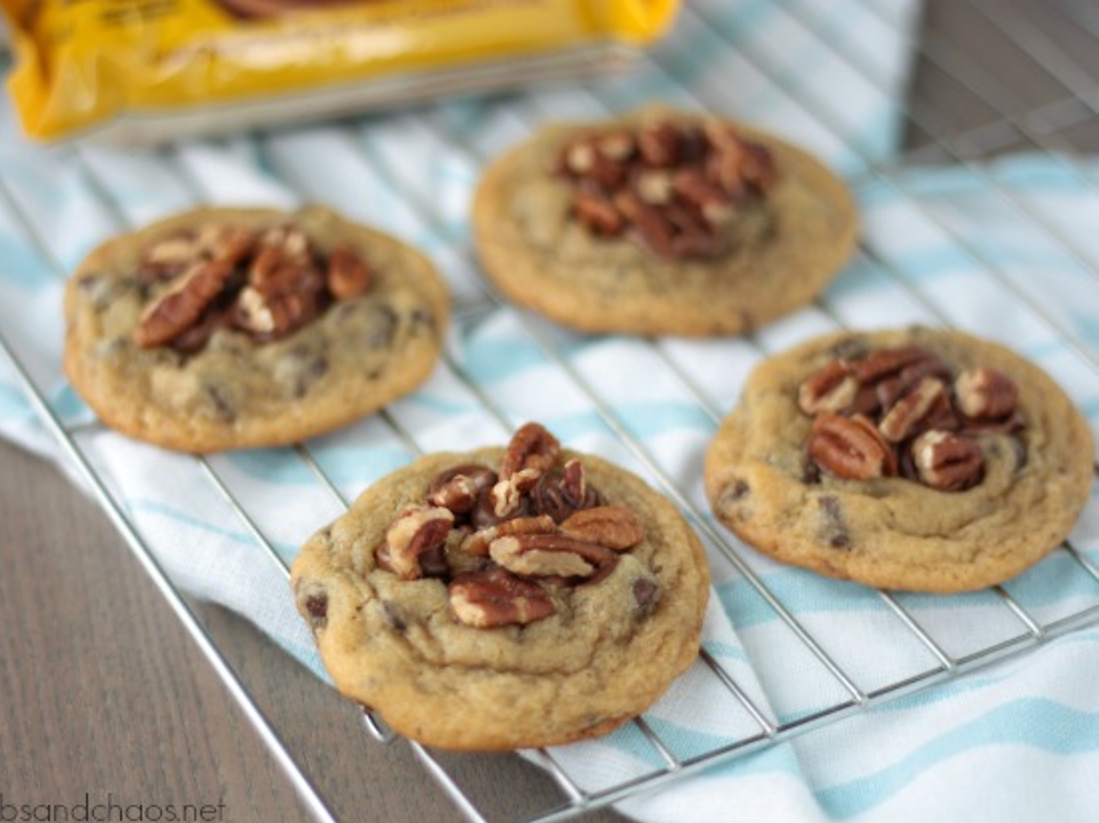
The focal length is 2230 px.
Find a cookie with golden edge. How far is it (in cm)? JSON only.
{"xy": [507, 597], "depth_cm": 44.7}
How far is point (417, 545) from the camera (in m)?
0.456
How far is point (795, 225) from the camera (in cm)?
54.9
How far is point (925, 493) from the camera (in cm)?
47.9
